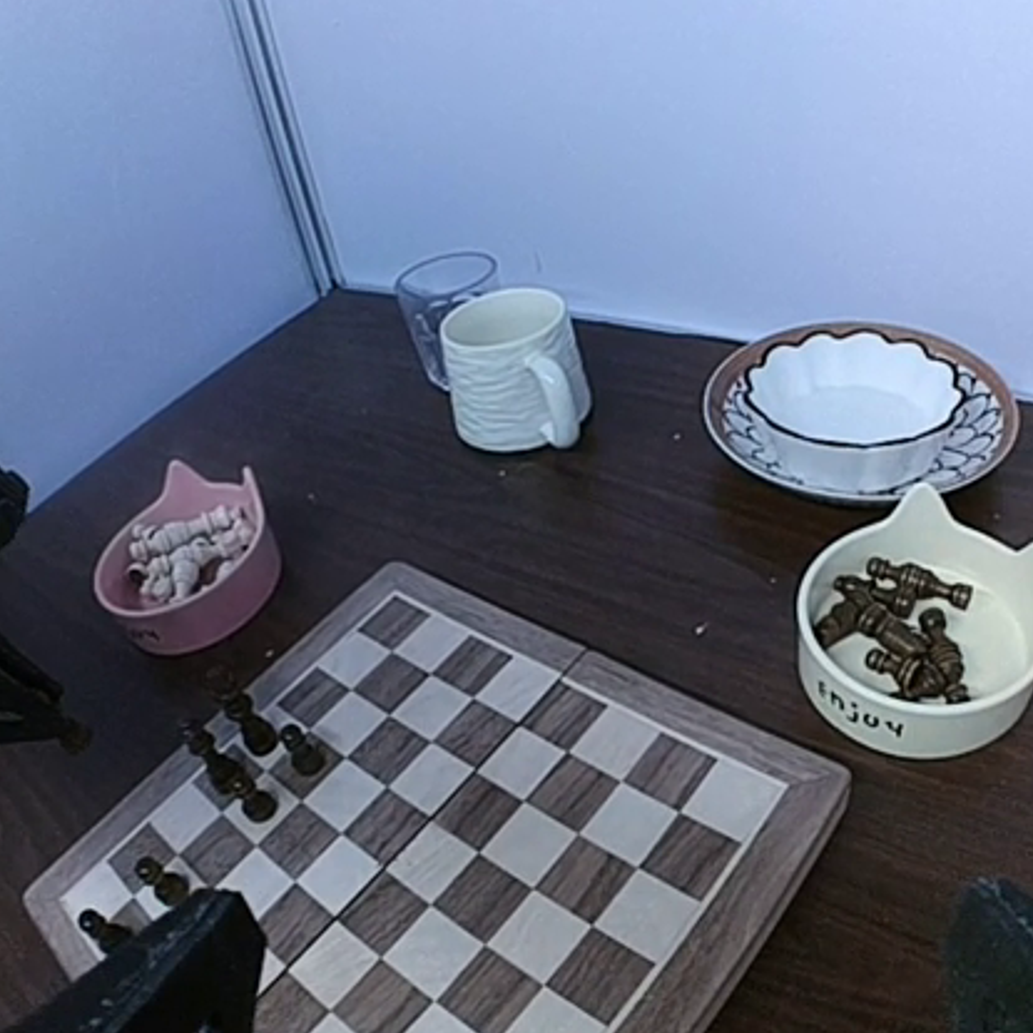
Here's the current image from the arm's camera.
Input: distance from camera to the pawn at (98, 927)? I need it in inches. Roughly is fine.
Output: The depth of the pawn at (98, 927) is 11 in.
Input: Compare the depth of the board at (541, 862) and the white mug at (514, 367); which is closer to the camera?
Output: Between the white mug at (514, 367) and the board at (541, 862), the nearer to the camera turns out to be the board.
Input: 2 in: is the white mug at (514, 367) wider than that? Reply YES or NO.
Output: YES.
